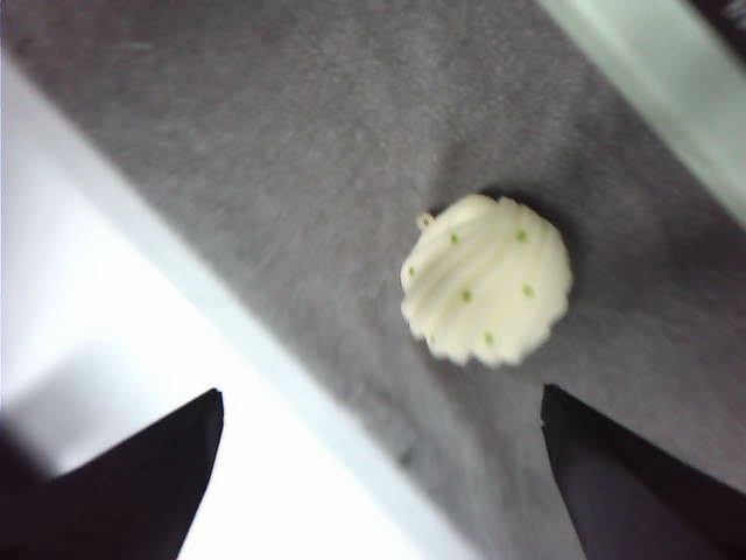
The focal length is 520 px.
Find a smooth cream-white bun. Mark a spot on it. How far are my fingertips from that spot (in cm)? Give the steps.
Where the fingertips would meet: at (386, 404), depth ~ 12.3 cm
Smooth cream-white bun: at (485, 273), depth ~ 16.7 cm
Forward = object depth - fingertip depth = 16.7 - 12.3 = 4.4 cm
Right of the fingertips ~ 3.2 cm
Down from the fingertips ~ -3.1 cm
Distance = sqrt(forward**2 + right**2 + down**2) = sqrt(4.4**2 + 3.2**2 + (-3.1)**2) = 6.3 cm
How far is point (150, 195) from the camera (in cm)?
21.4
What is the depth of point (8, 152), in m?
0.222
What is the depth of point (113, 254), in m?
0.222
